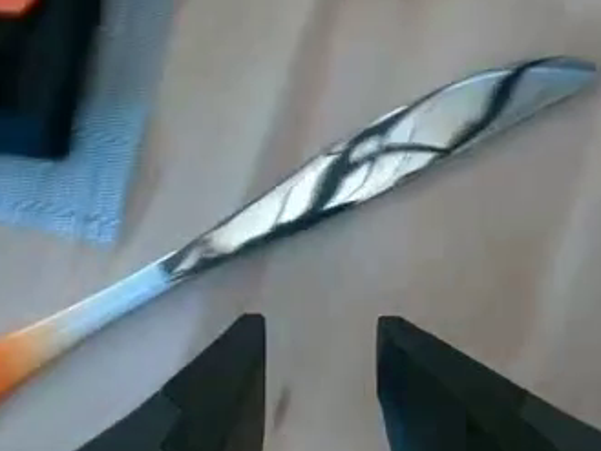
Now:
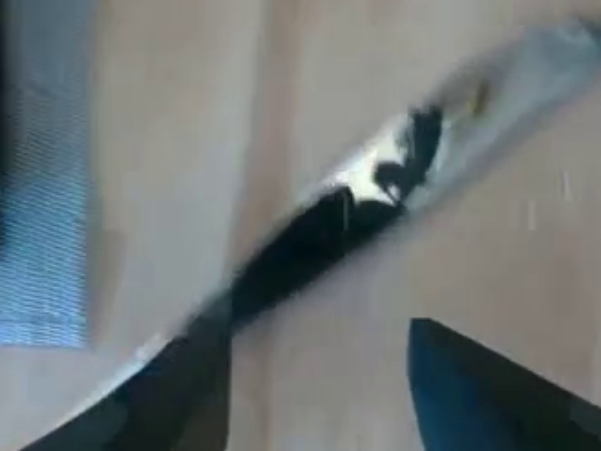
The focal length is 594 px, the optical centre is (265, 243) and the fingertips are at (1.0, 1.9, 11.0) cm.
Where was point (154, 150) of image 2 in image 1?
[202, 101]
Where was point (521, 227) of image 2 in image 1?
[482, 219]
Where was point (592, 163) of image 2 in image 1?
[553, 176]
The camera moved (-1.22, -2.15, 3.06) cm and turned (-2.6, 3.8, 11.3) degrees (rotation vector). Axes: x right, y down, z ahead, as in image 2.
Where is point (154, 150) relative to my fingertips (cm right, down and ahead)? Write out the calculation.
In image 1: (202, 101)
Lens distortion: small
Without the rotation = (202, 101) rotated by (2.6, -3.8, -11.3) degrees = (131, 90)
Shift in y = 90 - 150 = -60 px
Pixels from centre = 90 - 243 = -153 px
Depth = (focal length × move down - pixels from centre × move ahead) / shift = (594 × (-2.15) - (-153) × 3.06) / (-60) = (-1277.1 - (-468.18)) / (-60) = -808.92 / (-60) = 13.5 cm
Right of the camera = (x - centre x) × depth / focal length = (154 - 265) × 13.5 / 594 = -2.5 cm
Down from the camera = (y - centre y) × depth / focal length = (150 - 243) × 13.5 / 594 = -2.1 cm
From the fingertips = (right, down, depth) - fingertips = (-2.5, -2.1, 13.5) - (1.0, 1.9, 11.0) = (-3.5, -4.0, 2.5) cm
Would closing now pinch that exact spot? no
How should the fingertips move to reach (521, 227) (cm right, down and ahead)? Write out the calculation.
In image 1: (482, 219)
Lens distortion: small
Without the rotation = (482, 219) rotated by (2.6, -3.8, -11.3) degrees = (428, 155)
Shift in x = 428 - 521 = -93 px
Pixels from centre = 428 - 265 = 163 px
Depth = (focal length × move right - pixels from centre × move ahead) / shift = (594 × (-1.22) - 163 × 3.06) / (-93) = (-724.68 - 498.78) / (-93) = -1223.46 / (-93) = 13.2 cm
Right of the camera = (x - centre x) × depth / focal length = (521 - 265) × 13.2 / 594 = 5.7 cm
Down from the camera = (y - centre y) × depth / focal length = (227 - 243) × 13.2 / 594 = -0.4 cm
From the fingertips = (right, down, depth) - fingertips = (5.7, -0.4, 13.2) - (1.0, 1.9, 11.0) = (4.7, -2.3, 2.2) cm
Would closing now pinch that exact spot? no
